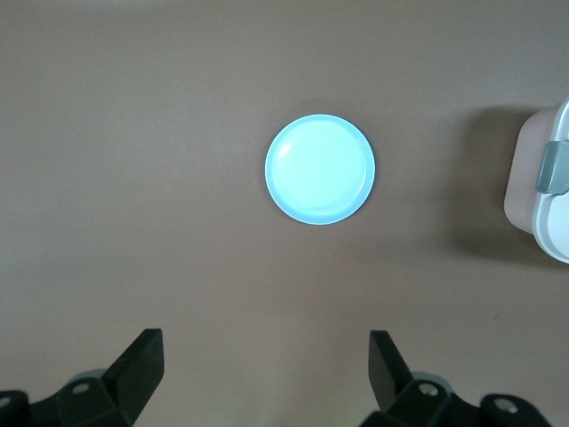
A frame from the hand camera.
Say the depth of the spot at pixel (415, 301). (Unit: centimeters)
62.8 centimeters
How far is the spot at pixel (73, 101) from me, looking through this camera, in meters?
0.637 meters
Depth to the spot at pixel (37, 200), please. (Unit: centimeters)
67.3 centimeters
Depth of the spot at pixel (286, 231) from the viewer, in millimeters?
634 millimeters
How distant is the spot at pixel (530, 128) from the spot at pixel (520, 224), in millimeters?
146 millimeters
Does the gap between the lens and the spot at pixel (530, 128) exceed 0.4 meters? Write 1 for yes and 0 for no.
1
